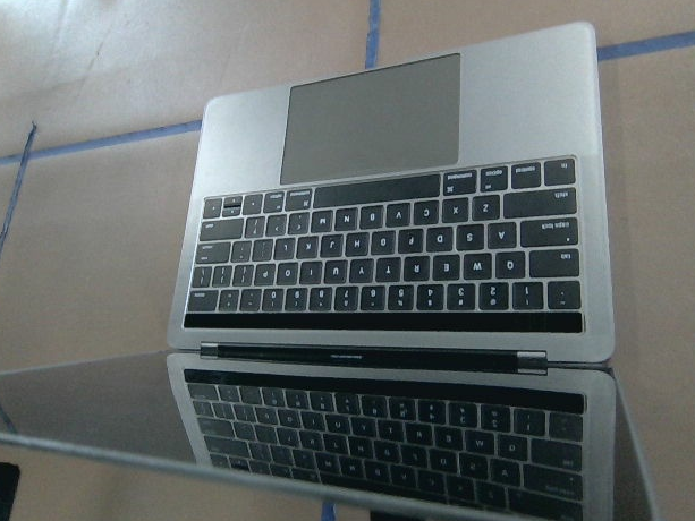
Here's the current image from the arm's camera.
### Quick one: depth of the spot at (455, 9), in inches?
15.2 inches

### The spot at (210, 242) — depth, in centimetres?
40.9 centimetres

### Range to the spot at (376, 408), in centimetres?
22.4 centimetres

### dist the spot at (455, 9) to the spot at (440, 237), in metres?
0.181 metres

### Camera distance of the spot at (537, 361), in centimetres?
28.7 centimetres

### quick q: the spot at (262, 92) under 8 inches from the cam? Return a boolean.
false

